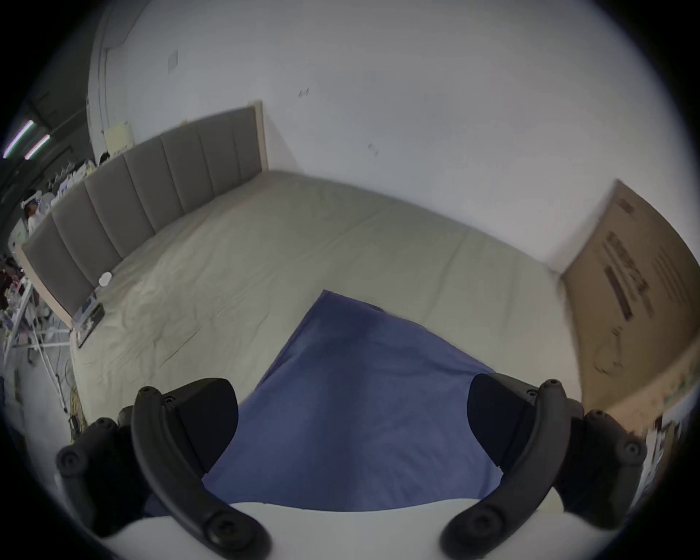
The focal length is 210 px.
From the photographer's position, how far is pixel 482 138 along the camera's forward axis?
46.9cm

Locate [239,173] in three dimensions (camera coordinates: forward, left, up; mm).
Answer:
(800, 512, 500)

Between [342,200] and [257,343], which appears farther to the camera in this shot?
[342,200]

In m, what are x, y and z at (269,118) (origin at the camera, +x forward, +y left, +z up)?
(0.749, 0.385, 0.778)

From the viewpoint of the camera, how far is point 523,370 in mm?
314

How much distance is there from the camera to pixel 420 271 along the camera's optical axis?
0.481 meters

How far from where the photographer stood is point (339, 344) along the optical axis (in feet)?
1.105

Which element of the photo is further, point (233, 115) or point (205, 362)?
point (233, 115)

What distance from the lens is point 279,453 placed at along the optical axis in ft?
0.710

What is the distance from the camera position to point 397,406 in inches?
10.96

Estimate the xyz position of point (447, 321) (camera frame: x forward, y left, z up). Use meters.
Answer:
(0.390, -0.202, -0.084)

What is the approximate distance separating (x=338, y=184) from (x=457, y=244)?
20.51 inches

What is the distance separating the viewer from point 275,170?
36.60 inches

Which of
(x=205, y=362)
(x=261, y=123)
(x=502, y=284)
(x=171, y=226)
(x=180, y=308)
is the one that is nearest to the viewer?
(x=205, y=362)

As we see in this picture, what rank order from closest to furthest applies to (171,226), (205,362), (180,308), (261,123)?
1. (205,362)
2. (180,308)
3. (171,226)
4. (261,123)

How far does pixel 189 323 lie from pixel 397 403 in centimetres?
41.7

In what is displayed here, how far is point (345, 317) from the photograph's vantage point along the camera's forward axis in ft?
1.226

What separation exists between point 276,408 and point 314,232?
0.437 meters

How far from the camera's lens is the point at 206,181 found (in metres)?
0.664

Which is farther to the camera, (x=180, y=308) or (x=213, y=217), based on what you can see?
(x=213, y=217)

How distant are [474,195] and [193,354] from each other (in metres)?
0.903

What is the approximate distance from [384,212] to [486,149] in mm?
417

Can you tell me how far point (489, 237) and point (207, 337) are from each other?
2.900 ft
